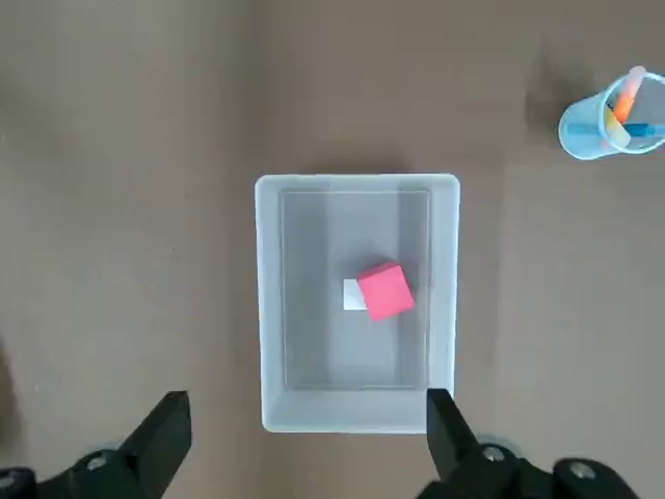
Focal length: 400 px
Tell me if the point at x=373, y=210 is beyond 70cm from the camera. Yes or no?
no
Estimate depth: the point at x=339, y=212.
Roughly 57.3cm from the viewpoint.
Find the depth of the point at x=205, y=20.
About 55.1cm.
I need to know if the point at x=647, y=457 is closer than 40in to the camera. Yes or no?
yes
